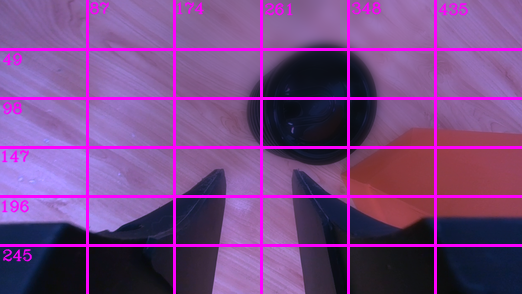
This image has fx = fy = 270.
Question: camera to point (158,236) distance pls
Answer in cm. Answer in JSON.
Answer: {"estimate_cm": 5.9}

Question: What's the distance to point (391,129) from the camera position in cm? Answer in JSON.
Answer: {"estimate_cm": 32.1}

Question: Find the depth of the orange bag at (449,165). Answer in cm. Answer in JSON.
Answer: {"estimate_cm": 22.1}

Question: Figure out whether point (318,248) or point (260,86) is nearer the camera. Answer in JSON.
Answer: {"estimate": "point (318,248)"}

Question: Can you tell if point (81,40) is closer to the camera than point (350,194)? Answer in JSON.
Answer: {"estimate": true}

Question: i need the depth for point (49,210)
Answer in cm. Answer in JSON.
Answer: {"estimate_cm": 25.1}

